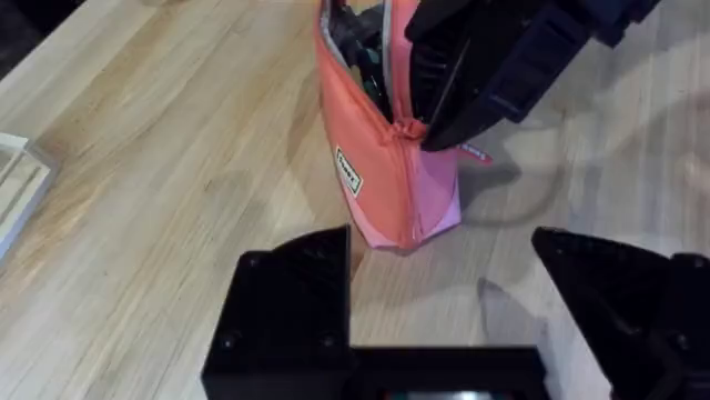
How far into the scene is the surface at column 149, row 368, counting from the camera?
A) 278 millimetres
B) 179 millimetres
A
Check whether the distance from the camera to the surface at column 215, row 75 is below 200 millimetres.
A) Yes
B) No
B
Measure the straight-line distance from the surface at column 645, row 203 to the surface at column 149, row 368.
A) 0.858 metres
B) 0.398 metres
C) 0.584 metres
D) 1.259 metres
B
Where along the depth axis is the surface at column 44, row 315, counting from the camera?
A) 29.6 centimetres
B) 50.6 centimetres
A
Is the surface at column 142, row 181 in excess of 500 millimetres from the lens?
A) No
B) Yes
A
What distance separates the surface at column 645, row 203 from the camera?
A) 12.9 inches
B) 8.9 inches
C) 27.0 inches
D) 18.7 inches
A
